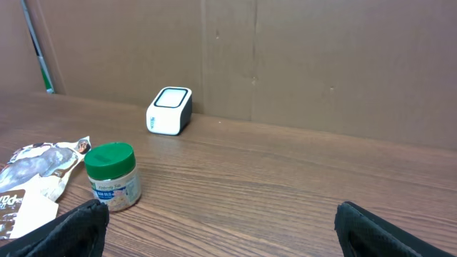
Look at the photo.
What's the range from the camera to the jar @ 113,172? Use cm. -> Relative to the camera, the jar @ 113,172 sits at a depth of 31.0cm.
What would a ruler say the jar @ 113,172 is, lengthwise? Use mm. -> Physically, the jar @ 113,172 is about 99mm in length.
